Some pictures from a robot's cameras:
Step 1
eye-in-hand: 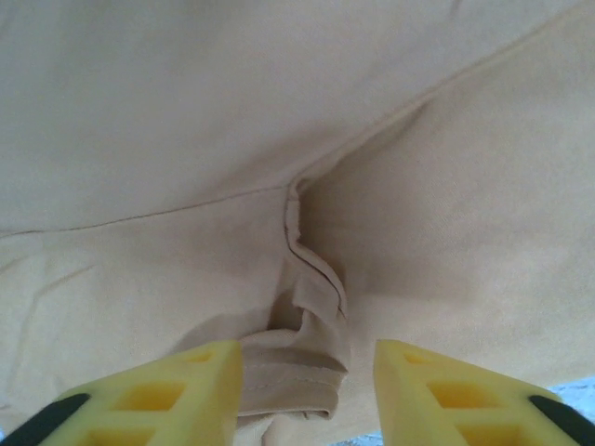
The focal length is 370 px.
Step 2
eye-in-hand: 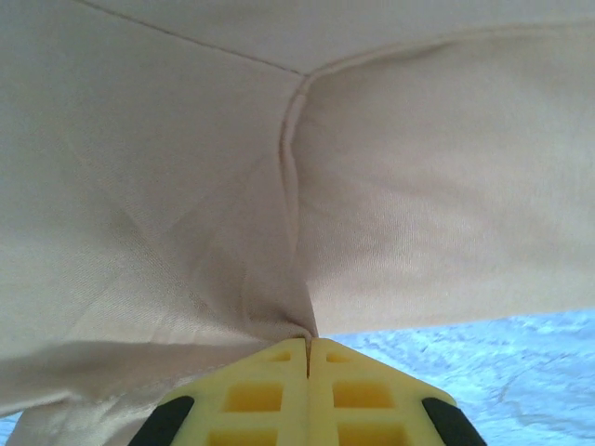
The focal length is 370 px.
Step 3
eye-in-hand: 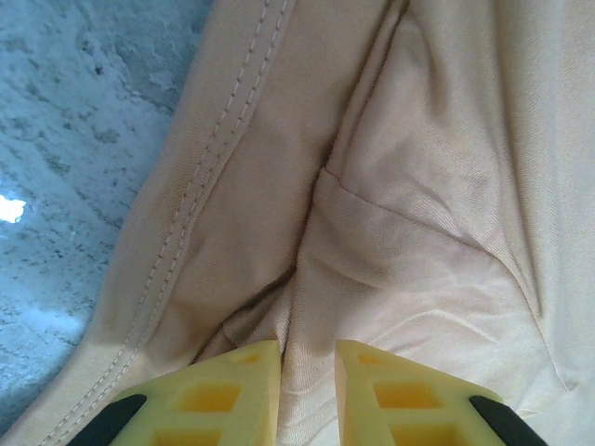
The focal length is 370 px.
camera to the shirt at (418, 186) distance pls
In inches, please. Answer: Around 3.7 in.
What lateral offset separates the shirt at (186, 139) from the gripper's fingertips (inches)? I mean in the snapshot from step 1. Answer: 1.5 in left.
